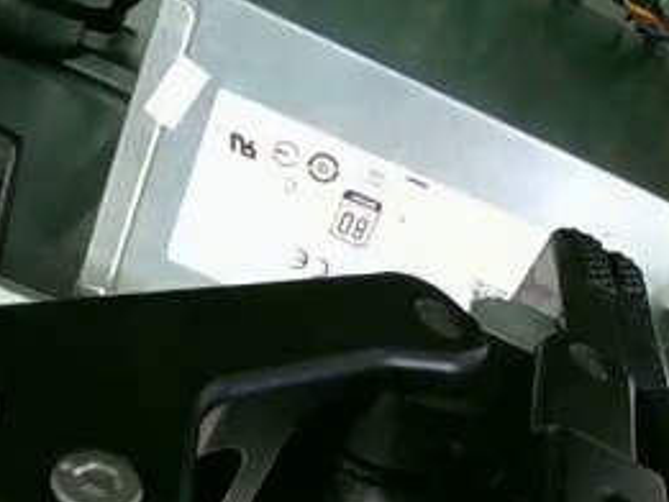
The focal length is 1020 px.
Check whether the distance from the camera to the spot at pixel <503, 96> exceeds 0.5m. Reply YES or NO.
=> NO
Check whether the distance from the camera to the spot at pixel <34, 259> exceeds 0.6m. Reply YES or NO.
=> NO
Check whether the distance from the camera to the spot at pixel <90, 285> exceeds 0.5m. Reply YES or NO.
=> NO
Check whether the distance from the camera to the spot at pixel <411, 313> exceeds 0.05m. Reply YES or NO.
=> YES
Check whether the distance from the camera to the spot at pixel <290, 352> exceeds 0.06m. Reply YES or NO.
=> YES
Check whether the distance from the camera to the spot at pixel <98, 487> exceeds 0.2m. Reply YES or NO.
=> NO
